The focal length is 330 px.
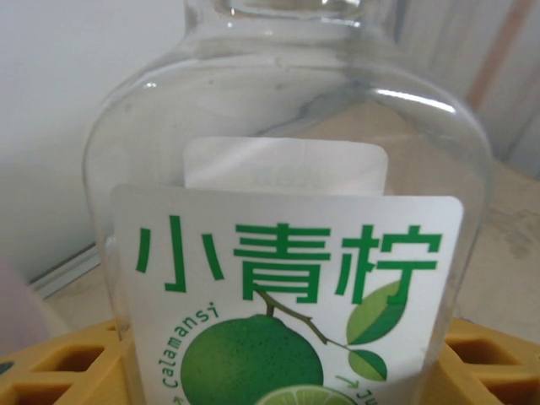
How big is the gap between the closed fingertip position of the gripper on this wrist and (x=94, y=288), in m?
0.517

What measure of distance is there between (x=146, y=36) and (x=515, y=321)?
0.690 metres

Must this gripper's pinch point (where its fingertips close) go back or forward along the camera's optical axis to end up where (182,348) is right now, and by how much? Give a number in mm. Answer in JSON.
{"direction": "back", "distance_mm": 36}

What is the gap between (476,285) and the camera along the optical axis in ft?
1.671

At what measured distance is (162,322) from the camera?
5.8 cm

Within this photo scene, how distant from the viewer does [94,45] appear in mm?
456

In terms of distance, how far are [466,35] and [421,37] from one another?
0.096 metres

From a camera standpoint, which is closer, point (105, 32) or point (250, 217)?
point (250, 217)

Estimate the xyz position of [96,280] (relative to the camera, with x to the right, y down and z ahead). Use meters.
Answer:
(-0.275, 0.130, 0.529)

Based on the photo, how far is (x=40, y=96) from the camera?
44.6cm

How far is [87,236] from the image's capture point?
0.627 metres

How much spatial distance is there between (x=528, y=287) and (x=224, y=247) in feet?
2.054

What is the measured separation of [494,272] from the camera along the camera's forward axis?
52.3 cm

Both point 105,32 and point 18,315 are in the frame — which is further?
point 105,32

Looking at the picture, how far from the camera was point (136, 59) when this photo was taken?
1.658ft

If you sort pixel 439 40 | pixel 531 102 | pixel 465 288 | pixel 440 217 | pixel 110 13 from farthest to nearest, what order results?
pixel 439 40
pixel 531 102
pixel 465 288
pixel 110 13
pixel 440 217

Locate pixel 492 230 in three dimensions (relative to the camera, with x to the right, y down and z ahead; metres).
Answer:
(0.400, 0.054, 0.577)

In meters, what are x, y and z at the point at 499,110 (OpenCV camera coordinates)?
(0.504, -0.195, 0.705)

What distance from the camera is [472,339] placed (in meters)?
0.067

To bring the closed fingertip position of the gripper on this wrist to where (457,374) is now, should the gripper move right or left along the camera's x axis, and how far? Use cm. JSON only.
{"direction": "right", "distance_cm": 3.3}

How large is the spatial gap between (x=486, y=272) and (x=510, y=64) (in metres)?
0.426

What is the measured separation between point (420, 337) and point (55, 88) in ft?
1.775

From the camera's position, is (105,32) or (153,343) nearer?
(153,343)

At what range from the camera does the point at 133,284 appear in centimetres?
5.7

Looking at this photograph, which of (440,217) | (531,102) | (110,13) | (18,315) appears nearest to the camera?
(440,217)

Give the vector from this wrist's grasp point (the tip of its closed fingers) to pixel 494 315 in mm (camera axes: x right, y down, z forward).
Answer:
(335, 135, 385)

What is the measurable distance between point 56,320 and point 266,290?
0.559 meters
